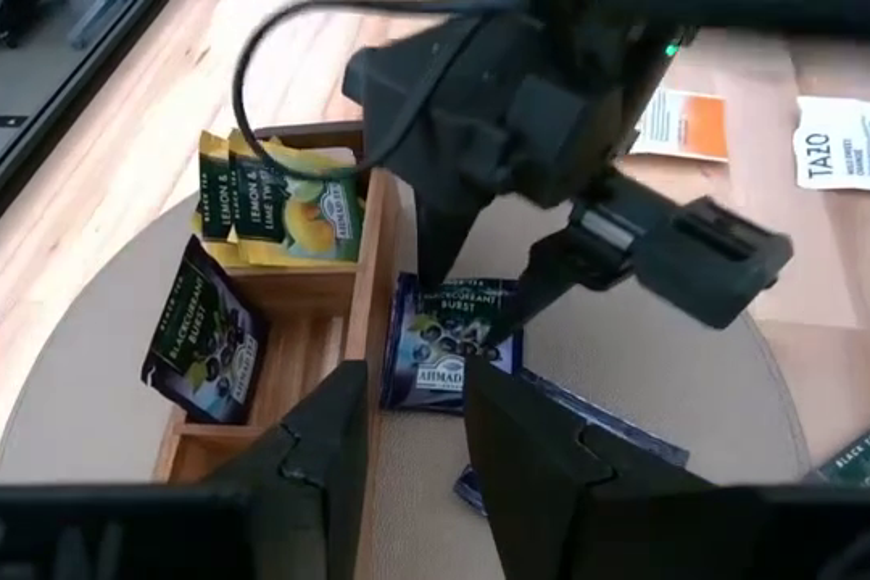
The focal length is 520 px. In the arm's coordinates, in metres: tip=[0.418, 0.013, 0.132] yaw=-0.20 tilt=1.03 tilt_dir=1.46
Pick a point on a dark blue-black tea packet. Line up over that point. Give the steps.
Dark blue-black tea packet: at (442, 319)
Going straight down, the gripper lands at: (446, 542)
Error right in the picture ≈ 0.008 m
Error up in the picture ≈ 0.100 m
Picture right, in the arm's axes = (cos(yaw), sin(yaw)) = (cos(-0.20), sin(-0.20)) = (0.980, -0.199)
Picture up, in the arm's axes = (-sin(yaw), cos(yaw)) = (0.199, 0.980)
Move = error right × picture right + error up × picture up = 0.008 × (0.980, -0.199) + 0.100 × (0.199, 0.980) = (0.028, 0.096) m
Target = tip + move = (0.418, 0.013) + (0.028, 0.096) = (0.446, 0.109) m
Length of the move = √(0.028² + 0.096²) = 0.100 m
Lined up before moving (within 0.02 m)? 0.100 ≥ 0.02, so no
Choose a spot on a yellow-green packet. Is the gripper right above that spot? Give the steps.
Yellow-green packet: at (295, 216)
Going straight down, the gripper lands at: (446, 542)
Error right in the picture ≈ -0.056 m
Error up in the picture ≈ 0.132 m
Picture right, in the arm's axes = (cos(yaw), sin(yaw)) = (cos(-0.20), sin(-0.20)) = (0.980, -0.199)
Picture up, in the arm's axes = (-sin(yaw), cos(yaw)) = (0.199, 0.980)
Move = error right × picture right + error up × picture up = -0.056 × (0.980, -0.199) + 0.132 × (0.199, 0.980) = (-0.029, 0.141) m
Target = tip + move = (0.418, 0.013) + (-0.029, 0.141) = (0.389, 0.154) m
Length of the move = √((-0.029)² + 0.141²) = 0.144 m
Lined up (within 0.02 m)? 0.144 ≥ 0.02, so no
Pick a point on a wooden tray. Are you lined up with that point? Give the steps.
Wooden tray: at (324, 305)
Going straight down, the gripper lands at: (446, 542)
Error right in the picture ≈ -0.050 m
Error up in the picture ≈ 0.108 m
Picture right, in the arm's axes = (cos(yaw), sin(yaw)) = (cos(-0.20), sin(-0.20)) = (0.980, -0.199)
Picture up, in the arm's axes = (-sin(yaw), cos(yaw)) = (0.199, 0.980)
Move = error right × picture right + error up × picture up = -0.050 × (0.980, -0.199) + 0.108 × (0.199, 0.980) = (-0.028, 0.116) m
Target = tip + move = (0.418, 0.013) + (-0.028, 0.116) = (0.390, 0.129) m
Length of the move = √((-0.028)² + 0.116²) = 0.119 m
Lined up (within 0.02 m)? 0.119 ≥ 0.02, so no
